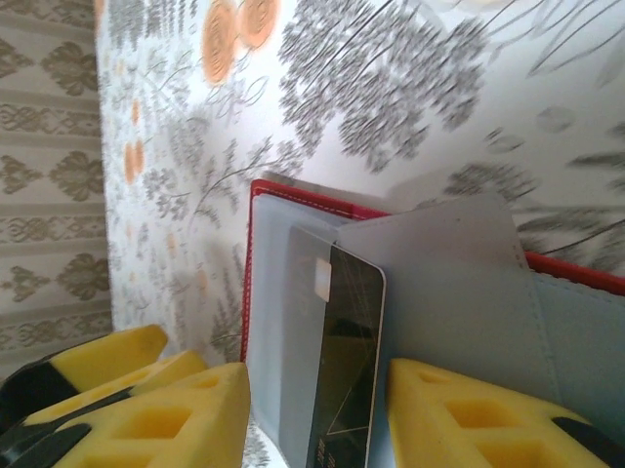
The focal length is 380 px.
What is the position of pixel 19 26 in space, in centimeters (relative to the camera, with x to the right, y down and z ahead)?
(-36.5, -25.5, 46.5)

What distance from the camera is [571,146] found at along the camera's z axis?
70 mm

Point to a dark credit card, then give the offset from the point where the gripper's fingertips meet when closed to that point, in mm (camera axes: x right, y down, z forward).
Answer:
[350,361], offset (8, -1, 9)

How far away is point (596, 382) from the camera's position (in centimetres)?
6.7

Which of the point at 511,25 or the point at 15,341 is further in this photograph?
the point at 15,341

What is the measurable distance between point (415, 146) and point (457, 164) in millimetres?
13

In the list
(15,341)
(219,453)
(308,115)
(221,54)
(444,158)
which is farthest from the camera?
(15,341)

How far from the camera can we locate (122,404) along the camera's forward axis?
7.0cm

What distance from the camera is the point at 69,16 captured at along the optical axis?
49.4cm

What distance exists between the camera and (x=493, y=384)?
8.0 centimetres

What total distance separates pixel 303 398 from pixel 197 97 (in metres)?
0.17

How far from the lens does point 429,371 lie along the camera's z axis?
82 mm

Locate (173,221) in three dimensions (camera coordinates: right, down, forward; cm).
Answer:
(-9.7, -0.8, 26.1)

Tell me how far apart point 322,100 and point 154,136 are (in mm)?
201

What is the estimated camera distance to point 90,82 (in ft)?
1.70

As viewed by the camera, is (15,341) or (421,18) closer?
(421,18)

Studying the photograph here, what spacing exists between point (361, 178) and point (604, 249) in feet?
0.21

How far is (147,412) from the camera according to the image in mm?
70
